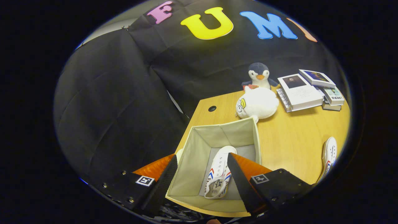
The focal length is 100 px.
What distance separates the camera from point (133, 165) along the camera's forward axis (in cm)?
58.2

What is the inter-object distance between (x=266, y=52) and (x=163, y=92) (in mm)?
920

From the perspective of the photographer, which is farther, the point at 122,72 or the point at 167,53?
the point at 167,53

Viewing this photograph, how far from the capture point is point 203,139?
354 millimetres

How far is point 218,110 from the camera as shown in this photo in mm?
614

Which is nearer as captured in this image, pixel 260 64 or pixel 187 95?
pixel 260 64

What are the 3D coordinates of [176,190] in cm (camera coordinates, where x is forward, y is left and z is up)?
(19.2, 6.6, -22.5)

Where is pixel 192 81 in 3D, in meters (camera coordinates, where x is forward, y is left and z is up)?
(0.801, 0.077, 0.330)

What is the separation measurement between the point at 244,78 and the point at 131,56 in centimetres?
95.3

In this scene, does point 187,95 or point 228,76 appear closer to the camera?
point 228,76

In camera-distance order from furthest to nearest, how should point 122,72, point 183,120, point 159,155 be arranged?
point 183,120 > point 159,155 > point 122,72

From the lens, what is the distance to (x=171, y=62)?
701 mm

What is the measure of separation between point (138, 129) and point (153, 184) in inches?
30.01

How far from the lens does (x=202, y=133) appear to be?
33.0cm

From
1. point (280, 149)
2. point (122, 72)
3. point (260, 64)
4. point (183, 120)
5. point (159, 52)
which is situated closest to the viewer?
point (280, 149)

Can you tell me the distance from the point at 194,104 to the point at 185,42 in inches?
26.21

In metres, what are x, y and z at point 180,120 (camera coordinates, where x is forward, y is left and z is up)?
(1.050, 0.224, -0.059)

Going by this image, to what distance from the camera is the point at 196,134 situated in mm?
320

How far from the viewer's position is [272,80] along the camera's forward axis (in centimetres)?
38.9

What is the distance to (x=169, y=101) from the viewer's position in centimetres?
93.8

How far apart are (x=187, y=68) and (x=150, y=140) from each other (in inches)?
29.17

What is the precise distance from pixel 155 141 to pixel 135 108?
365 millimetres

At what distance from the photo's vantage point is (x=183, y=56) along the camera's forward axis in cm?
62.9
